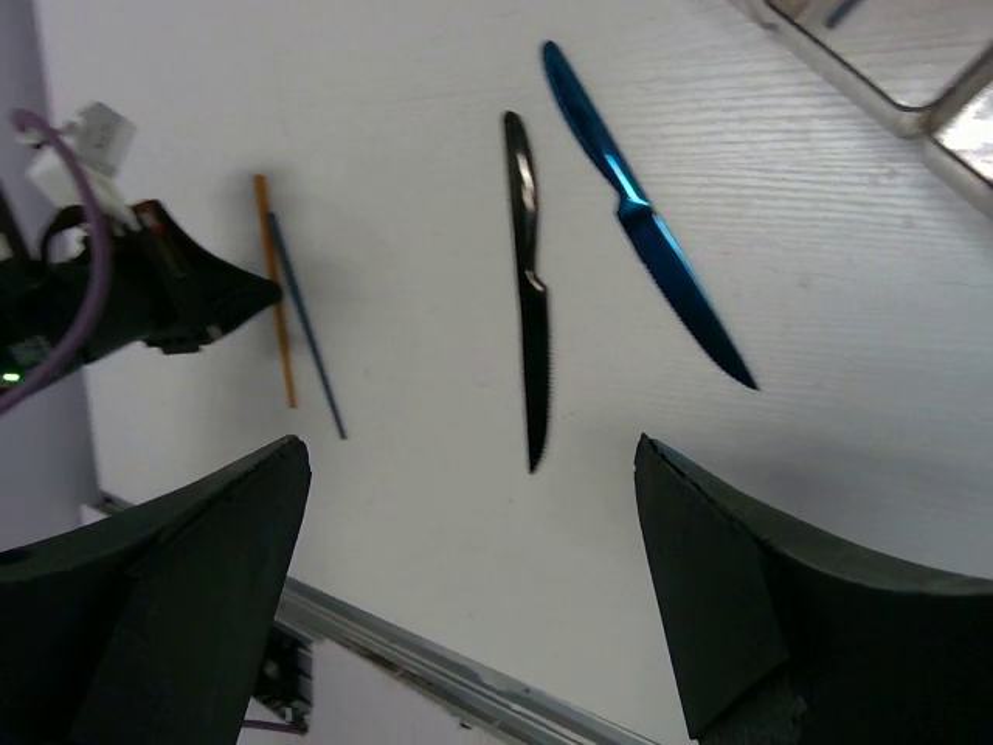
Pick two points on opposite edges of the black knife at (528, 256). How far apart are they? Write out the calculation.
Real size ≈ 19.8 cm
Opposite edges: (518, 116), (543, 449)
Size in pixels = √((543 − 518)² + (449 − 116)²) = 334 px
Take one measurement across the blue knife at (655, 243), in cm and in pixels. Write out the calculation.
Real size ≈ 20.3 cm
Opposite edges: (543, 59), (737, 379)
Size in pixels = √((737 − 543)² + (379 − 59)²) = 374 px
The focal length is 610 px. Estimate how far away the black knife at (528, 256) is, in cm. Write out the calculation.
Distance from the camera = focal length × real size / size in pixels = 610 × 19.8 / 334 = 36.2 cm
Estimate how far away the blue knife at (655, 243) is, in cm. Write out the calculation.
Distance from the camera = focal length × real size / size in pixels = 610 × 20.3 / 374 = 33.1 cm
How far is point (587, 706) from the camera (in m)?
0.398
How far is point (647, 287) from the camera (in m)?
0.328
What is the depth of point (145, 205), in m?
0.373
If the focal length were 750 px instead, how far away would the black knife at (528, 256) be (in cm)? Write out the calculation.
Distance from the camera = focal length × real size / size in pixels = 750 × 19.8 / 334 = 44.5 cm
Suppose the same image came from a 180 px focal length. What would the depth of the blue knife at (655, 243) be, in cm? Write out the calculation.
Distance from the camera = focal length × real size / size in pixels = 180 × 20.3 / 374 = 9.8 cm
